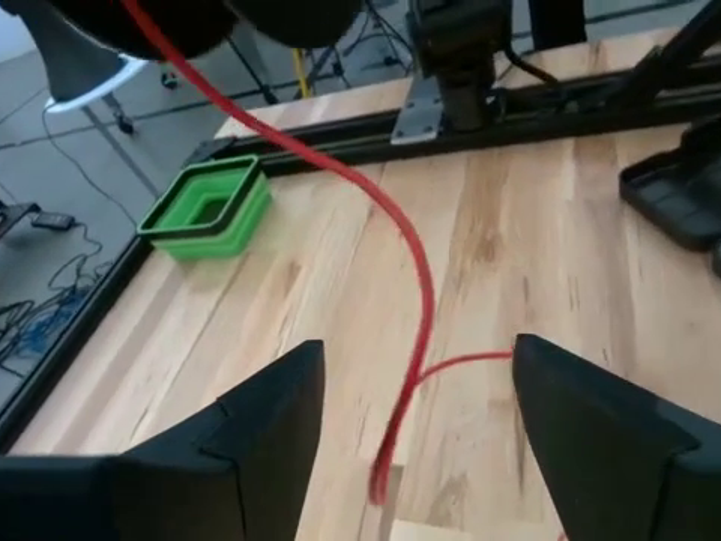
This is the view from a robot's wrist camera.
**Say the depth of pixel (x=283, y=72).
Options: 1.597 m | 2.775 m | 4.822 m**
2.775 m

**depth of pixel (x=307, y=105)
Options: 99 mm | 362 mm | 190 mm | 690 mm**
690 mm

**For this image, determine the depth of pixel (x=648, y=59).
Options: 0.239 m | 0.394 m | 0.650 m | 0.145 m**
0.394 m

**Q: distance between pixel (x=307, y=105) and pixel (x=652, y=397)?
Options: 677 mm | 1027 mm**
677 mm

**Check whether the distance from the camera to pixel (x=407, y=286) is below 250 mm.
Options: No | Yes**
No

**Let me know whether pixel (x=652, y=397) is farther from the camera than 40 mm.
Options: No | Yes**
Yes

